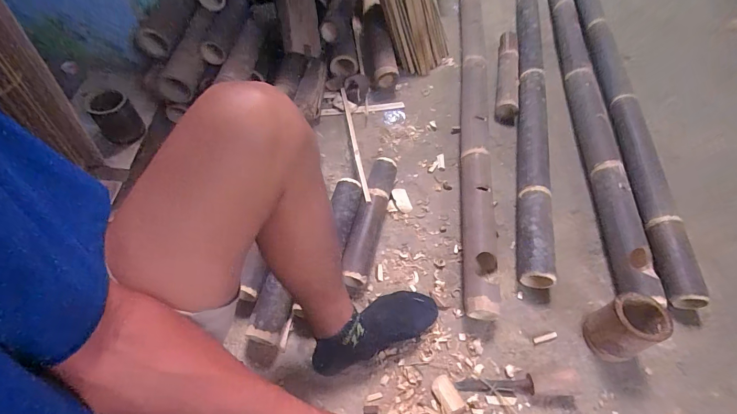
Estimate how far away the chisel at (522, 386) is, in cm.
59.3
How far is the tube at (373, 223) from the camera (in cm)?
74.3
